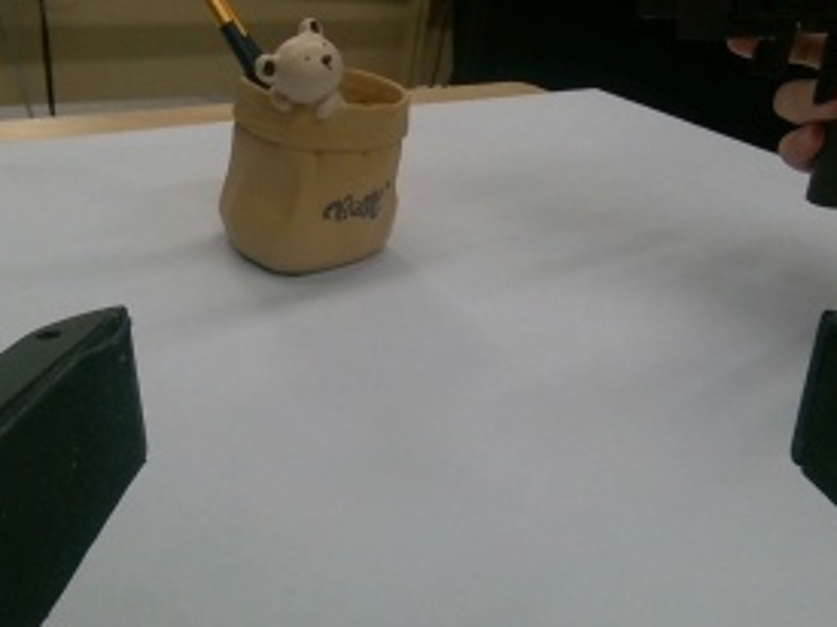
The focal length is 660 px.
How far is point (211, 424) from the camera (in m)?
0.218
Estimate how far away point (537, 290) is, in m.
0.325
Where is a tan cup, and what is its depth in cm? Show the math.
Position in the image: (305, 199)
Endpoints: (228, 160), (394, 181)
Size in pixels = sqrt((394 - 228)^2 + (181 - 160)^2) = 167 px
True size ≈ 7.5 cm
Depth = focal length * true size / size in pixels = 660 * 7.5 / 167 = 29.6 cm
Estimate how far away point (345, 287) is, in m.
0.303
